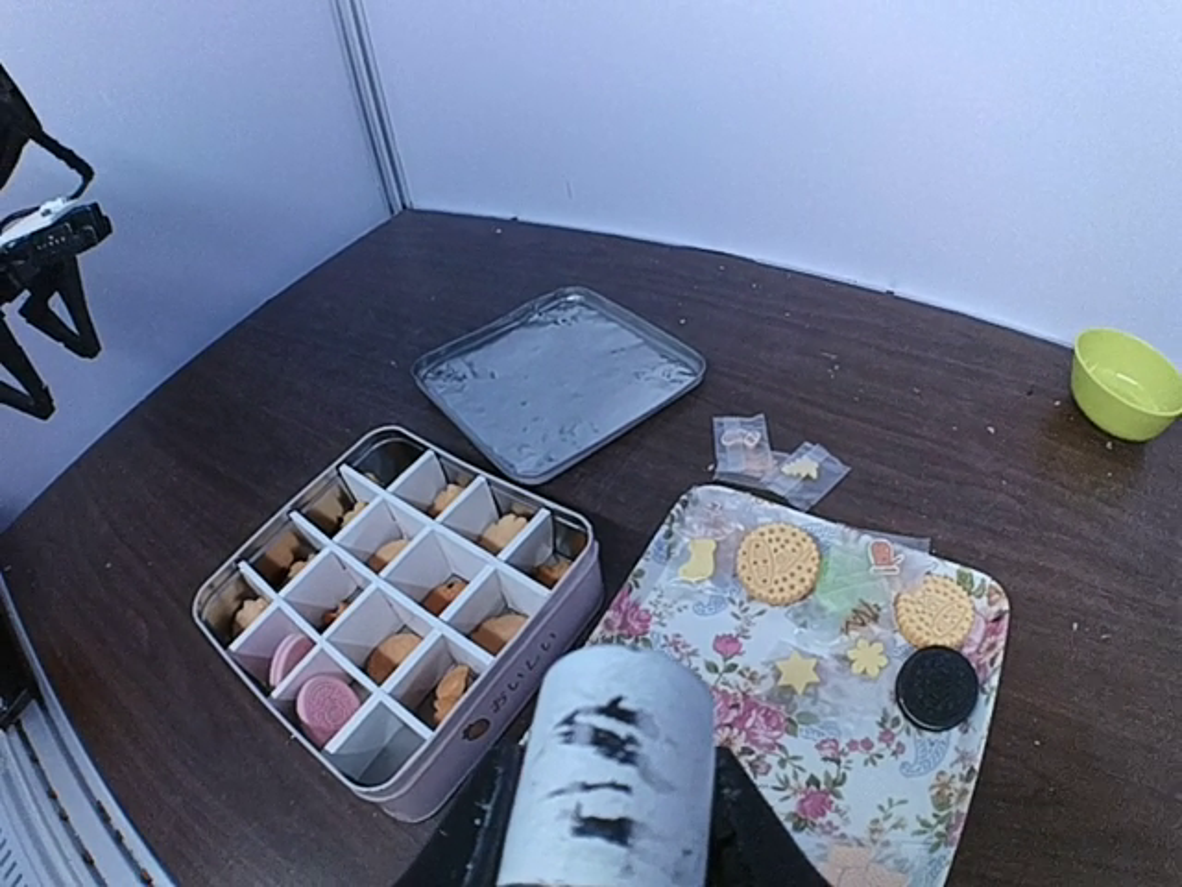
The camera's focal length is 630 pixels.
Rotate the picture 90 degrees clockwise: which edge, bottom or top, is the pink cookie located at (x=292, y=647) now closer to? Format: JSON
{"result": "top"}
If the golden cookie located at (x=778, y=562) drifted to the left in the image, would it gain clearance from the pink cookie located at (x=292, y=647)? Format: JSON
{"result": "no"}
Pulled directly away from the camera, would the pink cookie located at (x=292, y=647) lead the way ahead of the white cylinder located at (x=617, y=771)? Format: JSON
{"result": "yes"}
